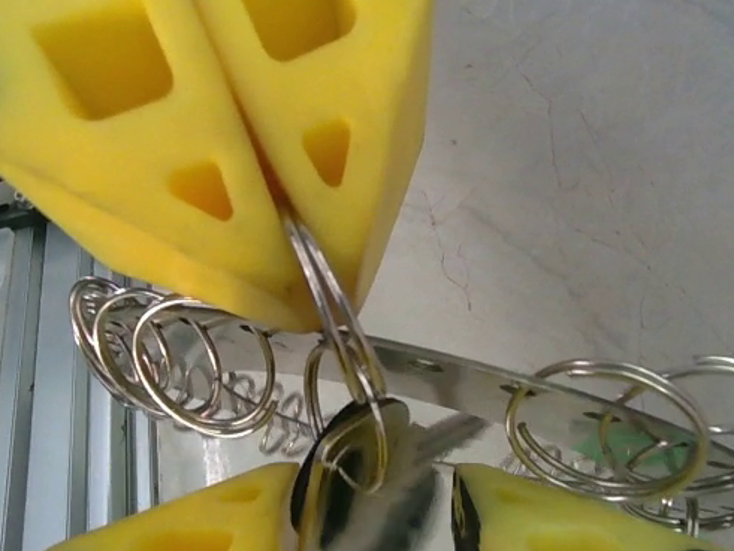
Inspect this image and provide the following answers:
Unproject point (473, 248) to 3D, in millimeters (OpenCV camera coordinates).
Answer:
(52, -13, 289)

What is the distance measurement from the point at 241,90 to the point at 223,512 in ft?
0.169

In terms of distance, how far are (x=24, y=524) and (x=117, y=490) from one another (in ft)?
0.137

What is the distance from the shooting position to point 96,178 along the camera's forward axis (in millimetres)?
54

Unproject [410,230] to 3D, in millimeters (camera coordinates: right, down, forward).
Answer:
(22, -23, 299)

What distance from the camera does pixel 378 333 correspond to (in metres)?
0.275

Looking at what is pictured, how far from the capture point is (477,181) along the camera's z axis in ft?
1.012

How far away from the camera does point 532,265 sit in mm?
280

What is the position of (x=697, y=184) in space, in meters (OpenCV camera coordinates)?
(0.164, -0.045, 0.289)

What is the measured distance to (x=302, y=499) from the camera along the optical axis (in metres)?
0.087

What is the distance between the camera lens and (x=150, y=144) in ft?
0.181

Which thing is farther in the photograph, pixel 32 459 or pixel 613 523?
pixel 32 459

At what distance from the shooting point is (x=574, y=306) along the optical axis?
26.7 centimetres

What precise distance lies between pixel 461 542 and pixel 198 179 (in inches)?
2.51

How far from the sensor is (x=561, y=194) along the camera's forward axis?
0.297 meters

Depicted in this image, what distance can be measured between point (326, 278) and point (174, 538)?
0.039 metres

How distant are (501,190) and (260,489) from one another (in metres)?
0.249

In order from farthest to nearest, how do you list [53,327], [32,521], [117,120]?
1. [53,327]
2. [32,521]
3. [117,120]

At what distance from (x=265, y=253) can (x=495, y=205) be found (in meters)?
0.254

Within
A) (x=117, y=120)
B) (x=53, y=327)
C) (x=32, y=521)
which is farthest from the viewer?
(x=53, y=327)

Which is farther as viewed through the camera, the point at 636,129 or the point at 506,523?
the point at 636,129

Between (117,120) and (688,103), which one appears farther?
(688,103)

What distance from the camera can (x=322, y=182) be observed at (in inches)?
2.34
